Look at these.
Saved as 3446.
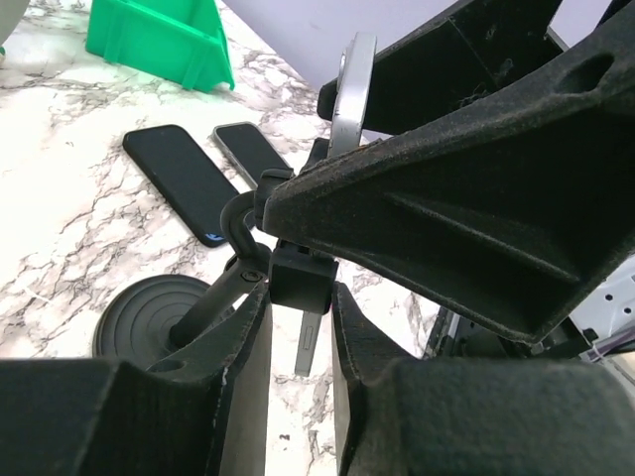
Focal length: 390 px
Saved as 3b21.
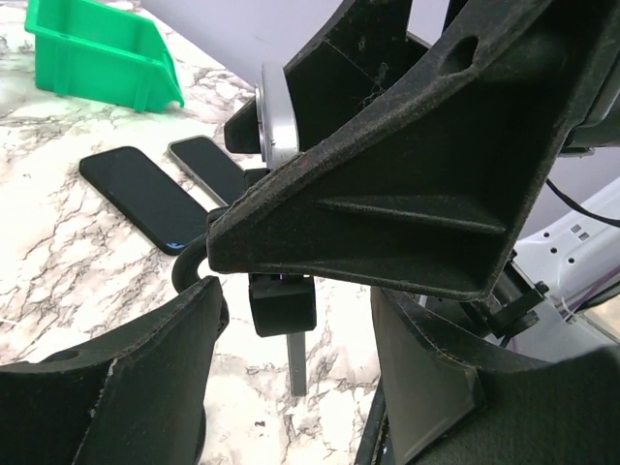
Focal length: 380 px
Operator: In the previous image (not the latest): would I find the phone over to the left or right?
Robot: Left.
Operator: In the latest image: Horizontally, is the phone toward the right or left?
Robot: Left.
